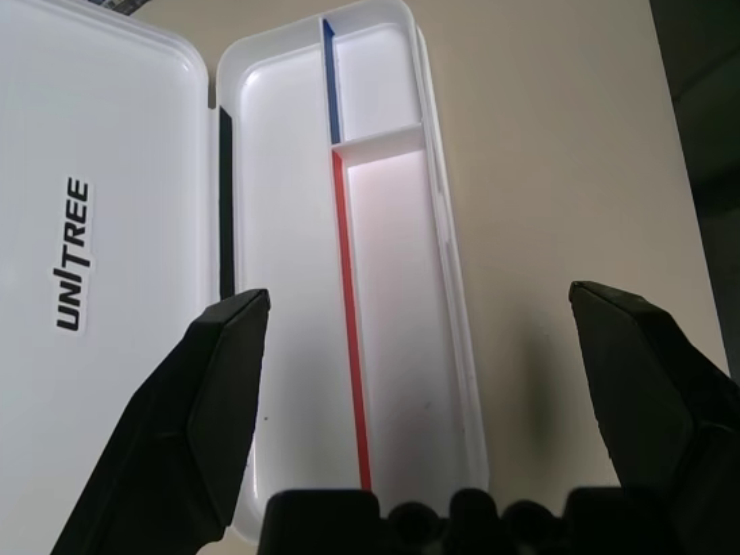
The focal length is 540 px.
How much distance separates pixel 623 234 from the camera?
178 mm

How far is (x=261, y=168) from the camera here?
0.22 m

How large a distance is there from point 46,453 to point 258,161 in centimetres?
12.9

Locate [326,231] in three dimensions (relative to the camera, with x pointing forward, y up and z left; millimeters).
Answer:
(204, 18, 17)

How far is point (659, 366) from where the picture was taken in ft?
0.27

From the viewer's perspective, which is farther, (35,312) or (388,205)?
(388,205)

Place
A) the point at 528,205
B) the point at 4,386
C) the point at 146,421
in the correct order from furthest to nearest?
1. the point at 528,205
2. the point at 4,386
3. the point at 146,421

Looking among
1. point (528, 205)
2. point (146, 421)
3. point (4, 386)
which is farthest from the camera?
point (528, 205)

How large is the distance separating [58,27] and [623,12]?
211 mm

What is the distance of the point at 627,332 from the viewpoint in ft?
0.31

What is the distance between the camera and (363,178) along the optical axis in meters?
0.21

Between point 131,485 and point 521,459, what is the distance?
0.13m

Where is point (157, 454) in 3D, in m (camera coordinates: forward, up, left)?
(0.075, -0.025, 0.030)

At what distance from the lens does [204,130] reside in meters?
0.22

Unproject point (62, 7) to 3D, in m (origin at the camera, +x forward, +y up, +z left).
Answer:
(0.197, 0.100, 0.113)

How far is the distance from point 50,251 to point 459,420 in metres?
0.14

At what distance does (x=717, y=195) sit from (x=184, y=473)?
1.346 ft

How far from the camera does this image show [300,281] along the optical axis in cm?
20.0

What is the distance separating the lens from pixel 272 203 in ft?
0.70

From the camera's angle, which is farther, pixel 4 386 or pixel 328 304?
pixel 328 304

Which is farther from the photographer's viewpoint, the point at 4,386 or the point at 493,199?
the point at 493,199

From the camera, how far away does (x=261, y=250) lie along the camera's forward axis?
0.682 feet

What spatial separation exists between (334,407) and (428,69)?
136mm
